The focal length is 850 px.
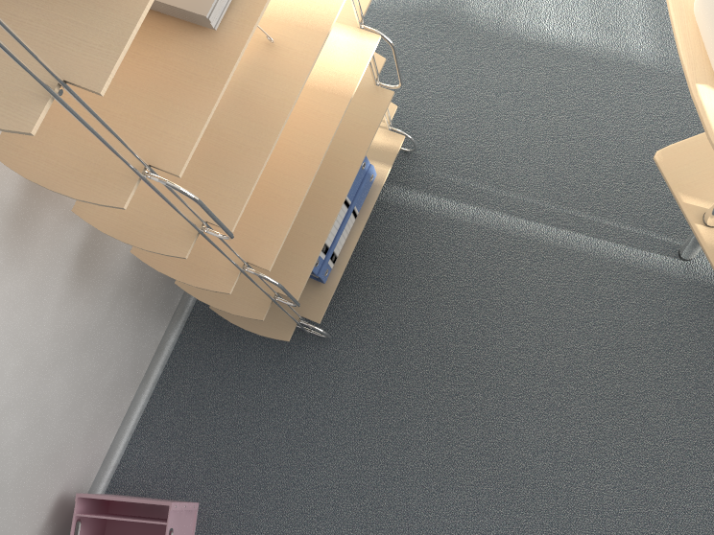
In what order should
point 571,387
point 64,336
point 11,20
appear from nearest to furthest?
point 11,20, point 64,336, point 571,387

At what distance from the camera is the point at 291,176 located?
174 centimetres

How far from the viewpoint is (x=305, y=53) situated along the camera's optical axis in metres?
1.52

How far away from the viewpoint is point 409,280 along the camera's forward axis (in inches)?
90.3

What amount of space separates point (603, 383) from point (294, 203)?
3.15 feet

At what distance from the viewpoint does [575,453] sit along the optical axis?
2.10 meters

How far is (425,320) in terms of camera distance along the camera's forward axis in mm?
2256

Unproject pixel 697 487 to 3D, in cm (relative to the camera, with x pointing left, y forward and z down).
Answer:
(-83, 204, 54)

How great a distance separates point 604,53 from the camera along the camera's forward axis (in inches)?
93.9

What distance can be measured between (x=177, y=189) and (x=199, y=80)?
16cm

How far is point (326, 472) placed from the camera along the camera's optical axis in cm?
219

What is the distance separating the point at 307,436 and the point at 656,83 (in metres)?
1.35

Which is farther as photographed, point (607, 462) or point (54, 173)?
point (607, 462)

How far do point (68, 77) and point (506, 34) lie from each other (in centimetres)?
170

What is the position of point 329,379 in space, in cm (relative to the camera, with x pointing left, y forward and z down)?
(7, 225, 30)

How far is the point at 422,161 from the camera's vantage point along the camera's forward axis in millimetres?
2381

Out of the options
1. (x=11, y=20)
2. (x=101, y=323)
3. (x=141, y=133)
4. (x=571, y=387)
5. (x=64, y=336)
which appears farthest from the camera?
(x=571, y=387)

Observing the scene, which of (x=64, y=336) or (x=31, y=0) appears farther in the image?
(x=64, y=336)

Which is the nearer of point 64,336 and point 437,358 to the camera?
point 64,336

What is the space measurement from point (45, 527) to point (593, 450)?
54.0 inches

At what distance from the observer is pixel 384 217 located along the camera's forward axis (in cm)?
235

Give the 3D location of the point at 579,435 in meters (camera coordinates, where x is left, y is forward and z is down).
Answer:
(-0.56, 2.11, 0.42)

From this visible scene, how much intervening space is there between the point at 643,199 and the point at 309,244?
93 cm
